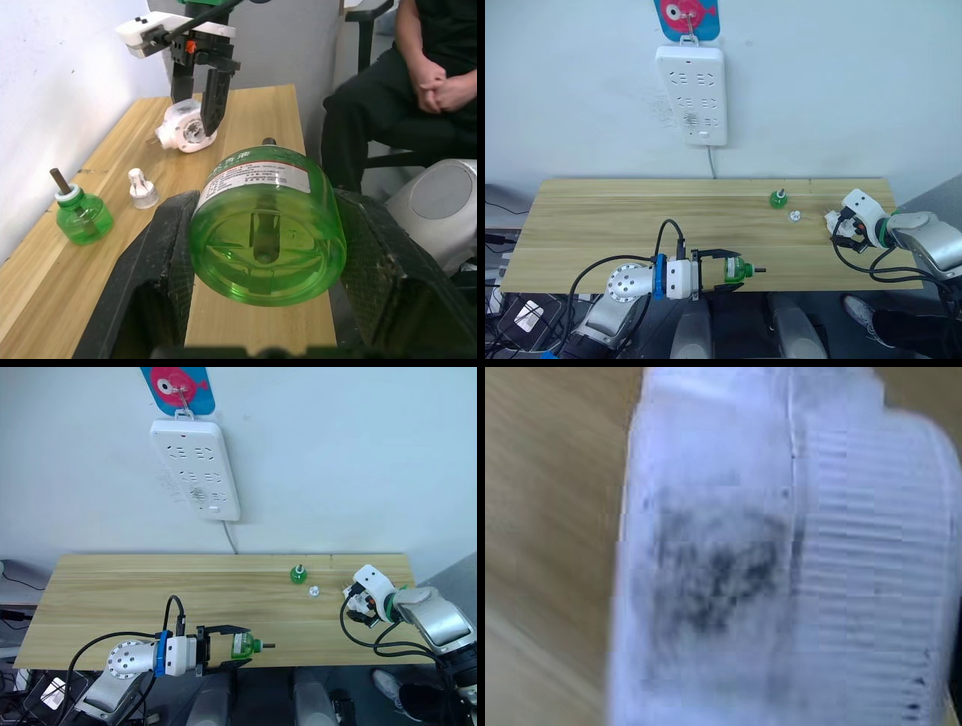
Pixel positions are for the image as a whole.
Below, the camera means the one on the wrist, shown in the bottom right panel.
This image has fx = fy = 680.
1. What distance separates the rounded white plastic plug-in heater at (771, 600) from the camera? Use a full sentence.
The distance from the camera to the rounded white plastic plug-in heater at (771, 600) is 9.0 centimetres.
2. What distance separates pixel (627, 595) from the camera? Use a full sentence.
The distance from the camera to pixel (627, 595) is 9.2 centimetres.
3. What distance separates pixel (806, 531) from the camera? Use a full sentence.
The distance from the camera to pixel (806, 531) is 8.9 centimetres.
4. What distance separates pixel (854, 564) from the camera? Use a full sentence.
The distance from the camera to pixel (854, 564) is 9.1 centimetres.
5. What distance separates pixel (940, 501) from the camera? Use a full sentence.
The distance from the camera to pixel (940, 501) is 9.2 centimetres.
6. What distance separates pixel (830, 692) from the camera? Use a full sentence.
The distance from the camera to pixel (830, 692) is 9.3 centimetres.
